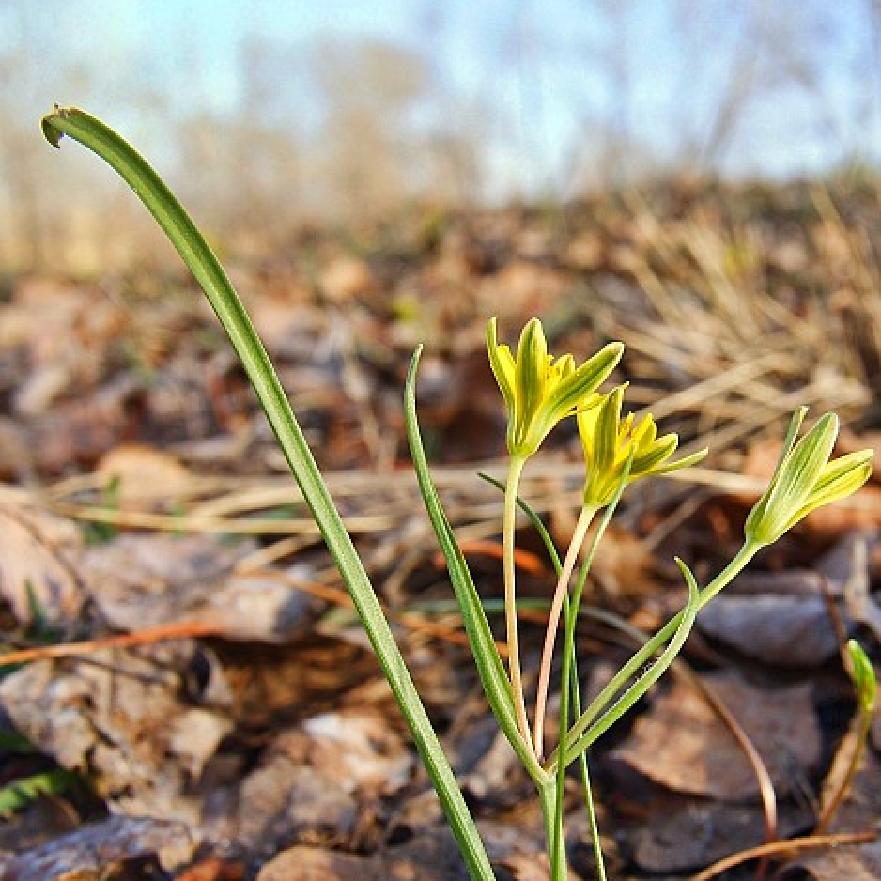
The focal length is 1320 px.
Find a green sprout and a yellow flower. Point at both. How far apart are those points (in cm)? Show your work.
Green sprout: at (493, 664), depth: about 15.1 cm
Yellow flower: at (806, 479), depth: about 14.9 cm
Offset across the image: about 4.1 cm
Depth offset = 15.1 - 14.9 = 0.2 cm
Straight-line distance = sqrt(offset across the image^2 + depth offset^2) = sqrt(4.1^2 + 0.2^2) = 4.1 cm
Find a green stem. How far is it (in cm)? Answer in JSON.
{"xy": [350, 575], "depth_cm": 15.2}
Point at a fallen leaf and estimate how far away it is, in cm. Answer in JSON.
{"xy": [712, 746], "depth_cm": 26.2}
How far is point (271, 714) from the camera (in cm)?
29.9
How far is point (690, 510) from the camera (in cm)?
33.5
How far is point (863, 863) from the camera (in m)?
0.223
